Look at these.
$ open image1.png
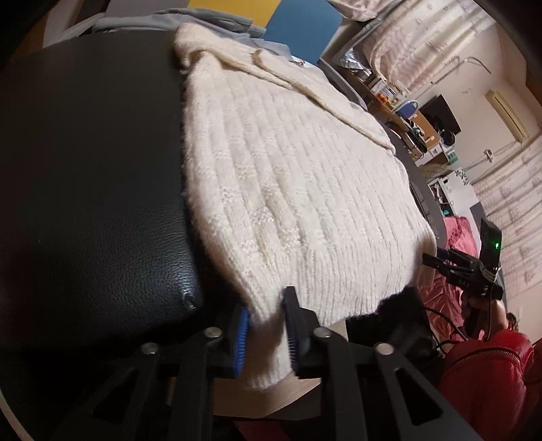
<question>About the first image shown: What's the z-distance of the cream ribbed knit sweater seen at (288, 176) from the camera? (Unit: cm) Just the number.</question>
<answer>17</answer>
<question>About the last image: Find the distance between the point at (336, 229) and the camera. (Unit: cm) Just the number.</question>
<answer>17</answer>
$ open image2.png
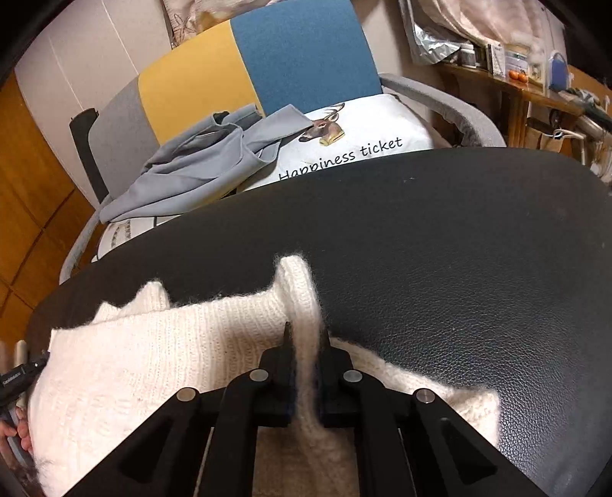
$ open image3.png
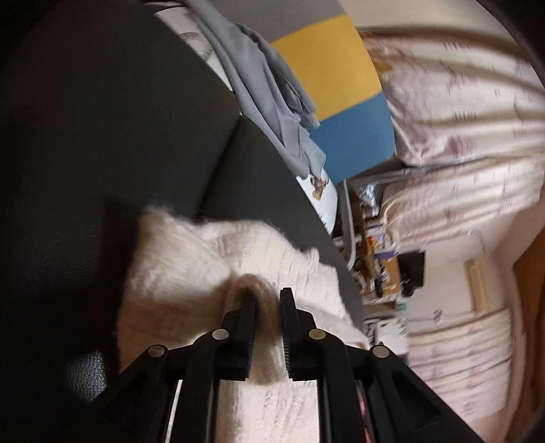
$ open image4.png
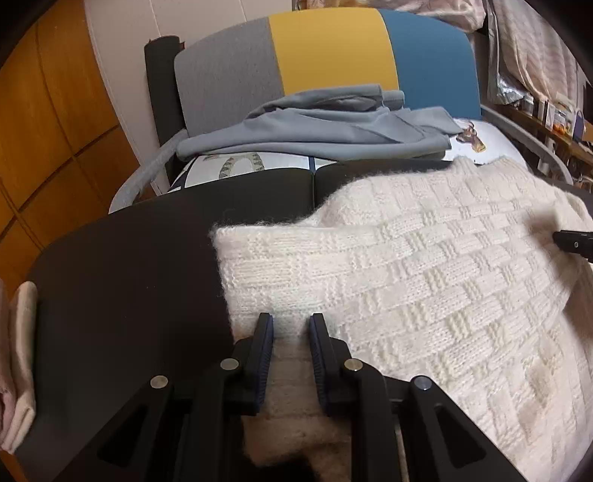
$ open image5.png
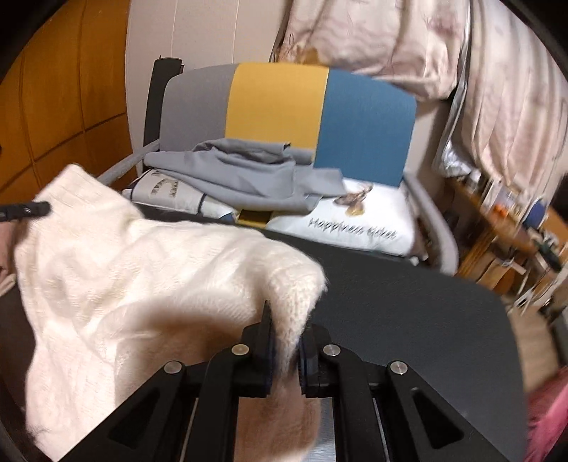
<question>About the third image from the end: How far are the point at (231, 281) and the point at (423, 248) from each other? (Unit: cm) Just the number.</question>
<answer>257</answer>
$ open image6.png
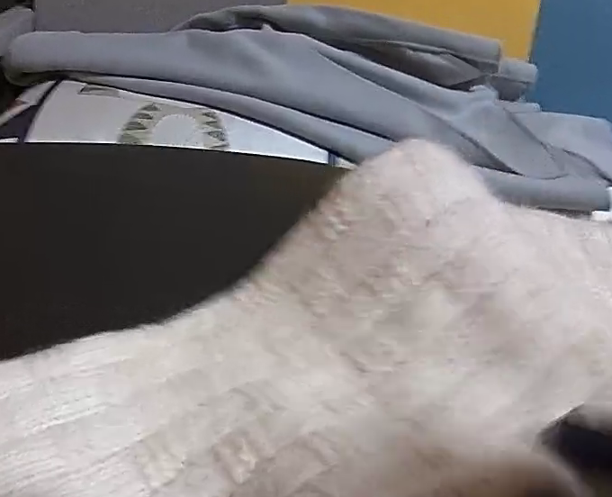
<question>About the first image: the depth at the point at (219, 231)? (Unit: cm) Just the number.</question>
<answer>12</answer>
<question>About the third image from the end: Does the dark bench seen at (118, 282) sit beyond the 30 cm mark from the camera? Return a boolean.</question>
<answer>false</answer>
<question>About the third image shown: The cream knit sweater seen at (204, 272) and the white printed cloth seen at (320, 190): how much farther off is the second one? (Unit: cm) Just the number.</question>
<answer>65</answer>
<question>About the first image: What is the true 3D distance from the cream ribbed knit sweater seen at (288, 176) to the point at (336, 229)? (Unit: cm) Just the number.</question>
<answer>6</answer>
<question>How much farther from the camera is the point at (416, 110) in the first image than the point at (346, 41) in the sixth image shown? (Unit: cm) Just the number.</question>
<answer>76</answer>
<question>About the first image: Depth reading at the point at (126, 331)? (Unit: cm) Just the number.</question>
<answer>8</answer>
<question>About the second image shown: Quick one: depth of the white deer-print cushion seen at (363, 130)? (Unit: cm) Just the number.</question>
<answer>44</answer>
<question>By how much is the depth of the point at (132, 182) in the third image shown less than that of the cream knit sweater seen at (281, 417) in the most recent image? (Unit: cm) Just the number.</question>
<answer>4</answer>
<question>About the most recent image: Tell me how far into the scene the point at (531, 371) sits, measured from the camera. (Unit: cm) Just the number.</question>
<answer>17</answer>
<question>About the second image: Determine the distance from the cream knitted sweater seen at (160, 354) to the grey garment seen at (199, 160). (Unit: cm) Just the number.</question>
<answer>58</answer>
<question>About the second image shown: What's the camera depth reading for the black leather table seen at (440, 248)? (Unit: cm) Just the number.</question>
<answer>13</answer>
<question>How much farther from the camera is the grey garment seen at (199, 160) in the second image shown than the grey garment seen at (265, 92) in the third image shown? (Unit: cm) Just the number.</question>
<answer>9</answer>
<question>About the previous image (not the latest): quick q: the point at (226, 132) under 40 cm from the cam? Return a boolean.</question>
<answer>false</answer>
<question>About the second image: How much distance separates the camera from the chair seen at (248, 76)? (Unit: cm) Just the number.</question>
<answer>51</answer>
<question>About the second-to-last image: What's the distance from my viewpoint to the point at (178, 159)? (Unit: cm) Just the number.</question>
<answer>73</answer>
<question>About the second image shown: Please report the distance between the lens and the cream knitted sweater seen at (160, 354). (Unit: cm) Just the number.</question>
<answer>13</answer>
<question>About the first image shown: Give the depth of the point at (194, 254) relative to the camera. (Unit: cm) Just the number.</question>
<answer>11</answer>
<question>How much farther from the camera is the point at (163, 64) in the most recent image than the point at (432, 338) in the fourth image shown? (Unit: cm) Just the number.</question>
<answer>52</answer>
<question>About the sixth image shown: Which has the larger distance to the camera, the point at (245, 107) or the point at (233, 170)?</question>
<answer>point at (245, 107)</answer>
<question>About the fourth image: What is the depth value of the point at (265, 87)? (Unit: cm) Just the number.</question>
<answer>62</answer>
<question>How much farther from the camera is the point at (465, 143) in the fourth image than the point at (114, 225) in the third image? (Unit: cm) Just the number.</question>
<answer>37</answer>
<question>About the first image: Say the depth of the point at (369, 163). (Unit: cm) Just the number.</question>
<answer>28</answer>
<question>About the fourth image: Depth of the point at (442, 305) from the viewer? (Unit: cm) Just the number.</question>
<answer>10</answer>
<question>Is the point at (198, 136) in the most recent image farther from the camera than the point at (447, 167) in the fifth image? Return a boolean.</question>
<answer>false</answer>
